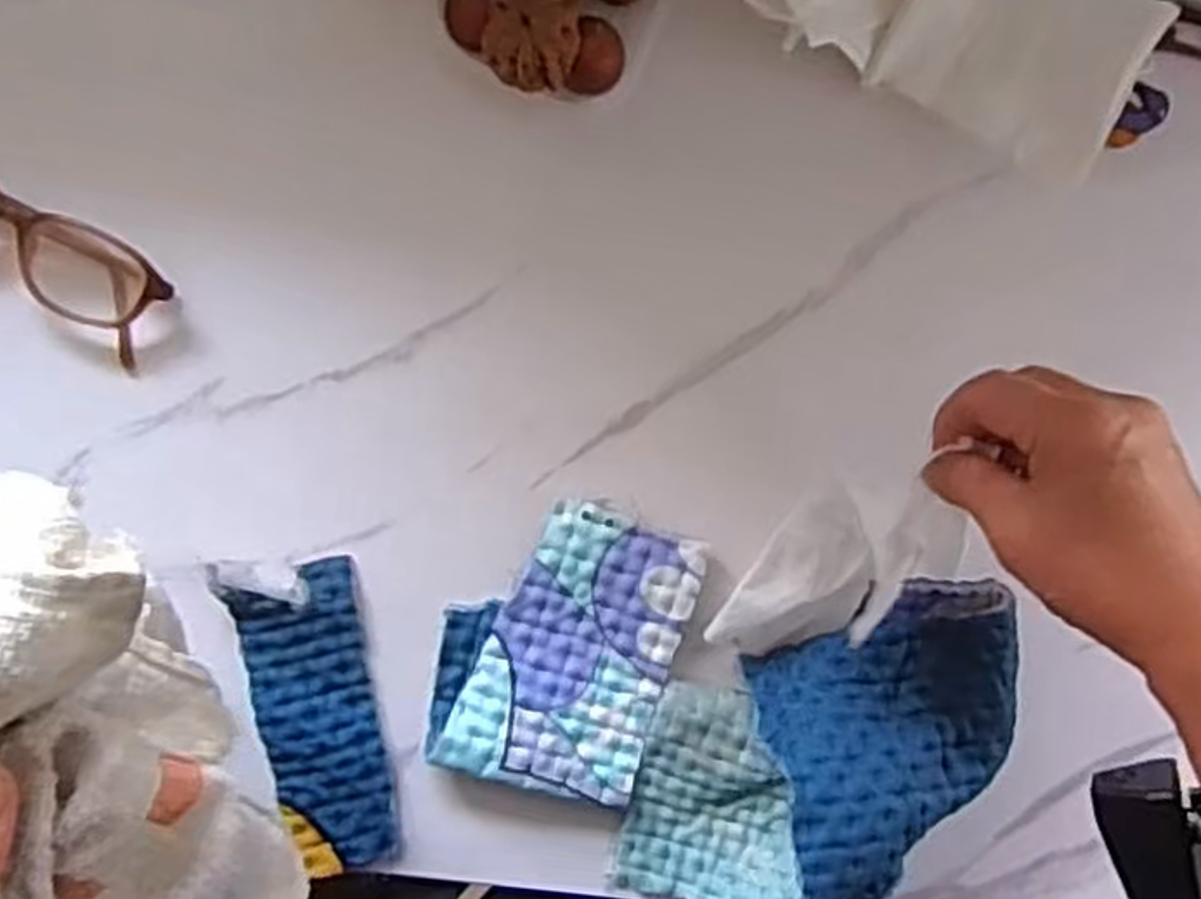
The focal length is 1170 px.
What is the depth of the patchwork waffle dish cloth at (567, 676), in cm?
51.9
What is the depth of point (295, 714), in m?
0.511
